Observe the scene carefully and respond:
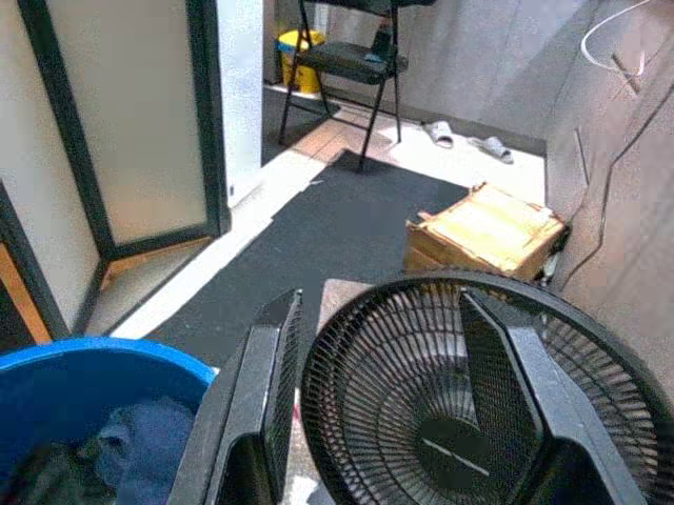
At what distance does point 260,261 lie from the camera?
123.3 centimetres

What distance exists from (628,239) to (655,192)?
0.096 meters

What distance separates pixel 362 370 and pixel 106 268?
0.973 meters

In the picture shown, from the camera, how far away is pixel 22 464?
405mm

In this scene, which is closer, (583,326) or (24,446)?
(583,326)

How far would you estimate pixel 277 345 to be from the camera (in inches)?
3.31

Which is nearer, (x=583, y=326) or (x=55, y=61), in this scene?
(x=583, y=326)

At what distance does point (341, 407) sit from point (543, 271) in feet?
3.104

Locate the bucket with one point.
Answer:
(94, 367)

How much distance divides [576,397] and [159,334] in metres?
1.052

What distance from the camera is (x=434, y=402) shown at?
14.97 inches

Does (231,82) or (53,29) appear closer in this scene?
(53,29)

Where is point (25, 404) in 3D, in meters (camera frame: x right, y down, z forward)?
(-0.277, 0.138, 0.381)

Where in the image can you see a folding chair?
(359, 59)

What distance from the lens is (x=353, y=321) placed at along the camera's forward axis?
1.318 ft

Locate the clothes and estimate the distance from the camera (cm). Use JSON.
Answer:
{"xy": [136, 441], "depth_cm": 34.8}

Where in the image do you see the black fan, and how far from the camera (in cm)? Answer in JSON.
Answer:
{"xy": [390, 399], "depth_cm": 40.6}

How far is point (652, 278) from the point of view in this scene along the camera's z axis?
0.682 m

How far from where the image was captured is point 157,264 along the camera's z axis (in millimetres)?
1182

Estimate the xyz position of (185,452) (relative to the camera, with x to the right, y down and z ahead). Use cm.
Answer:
(-2.4, 3.3, 6.8)

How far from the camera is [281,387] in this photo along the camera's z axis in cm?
8.1
